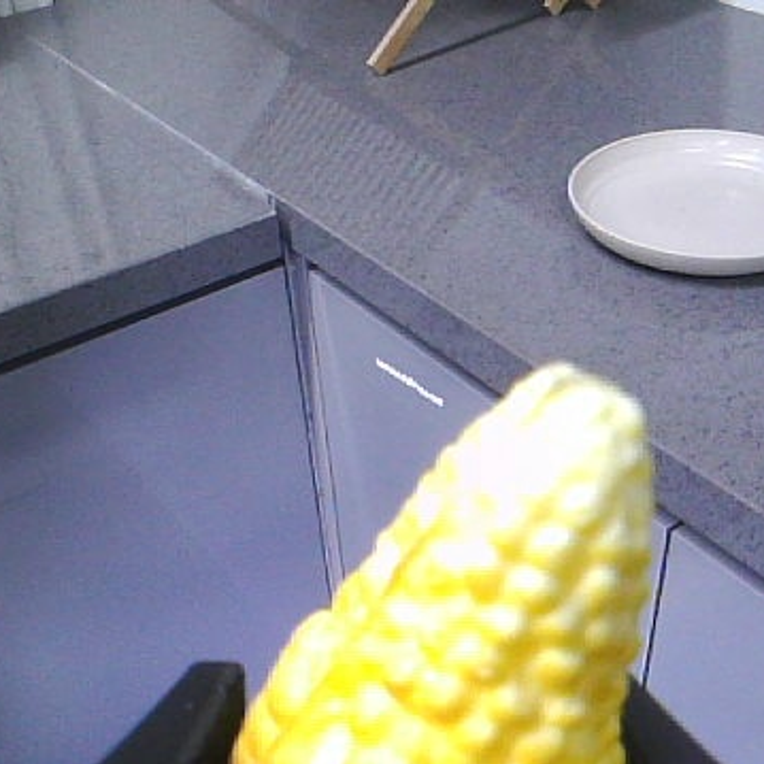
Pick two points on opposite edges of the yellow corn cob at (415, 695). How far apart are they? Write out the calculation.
Physical size ≈ 3.2 cm
Edges: (270, 675), (618, 724)
Size in pixels = sqrt((618 - 270)^2 + (724 - 675)^2) = 351 px
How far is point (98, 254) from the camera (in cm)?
79.6
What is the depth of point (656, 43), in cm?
108.0
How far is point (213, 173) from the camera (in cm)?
89.8
